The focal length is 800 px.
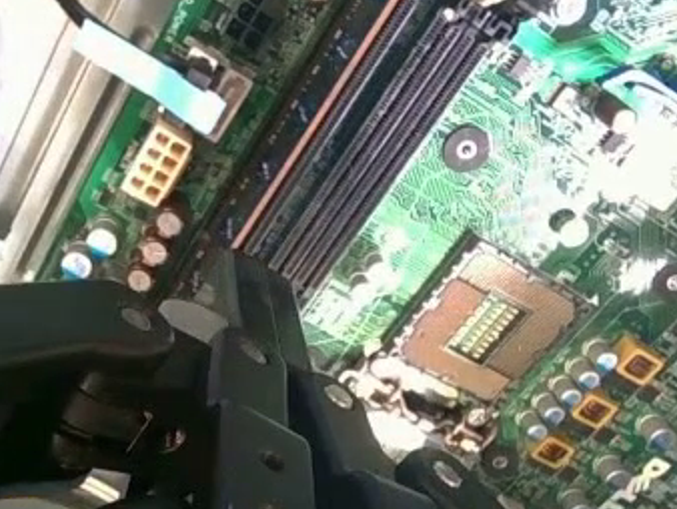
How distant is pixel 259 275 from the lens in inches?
6.01

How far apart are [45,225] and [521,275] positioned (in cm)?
13.2

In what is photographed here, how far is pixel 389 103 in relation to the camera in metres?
0.195

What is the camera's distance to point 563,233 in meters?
0.222

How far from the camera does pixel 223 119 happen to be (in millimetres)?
186

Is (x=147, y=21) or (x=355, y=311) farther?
(x=355, y=311)

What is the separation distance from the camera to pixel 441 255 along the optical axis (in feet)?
0.729

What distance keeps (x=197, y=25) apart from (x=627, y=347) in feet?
0.489

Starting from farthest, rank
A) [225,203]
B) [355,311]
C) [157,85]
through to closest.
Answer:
[355,311]
[225,203]
[157,85]

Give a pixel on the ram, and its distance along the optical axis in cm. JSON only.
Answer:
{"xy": [325, 97], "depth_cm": 16.3}

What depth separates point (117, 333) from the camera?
104 mm

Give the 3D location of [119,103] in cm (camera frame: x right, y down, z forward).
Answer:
(-5.4, -3.7, 19.4)

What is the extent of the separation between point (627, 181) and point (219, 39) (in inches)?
4.40

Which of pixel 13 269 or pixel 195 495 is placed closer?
pixel 195 495

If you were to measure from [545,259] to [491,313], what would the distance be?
0.068 ft

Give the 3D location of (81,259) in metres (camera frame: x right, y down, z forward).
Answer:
(-0.067, 0.001, 0.199)

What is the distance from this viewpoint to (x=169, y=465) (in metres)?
0.099

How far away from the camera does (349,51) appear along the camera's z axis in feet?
0.549
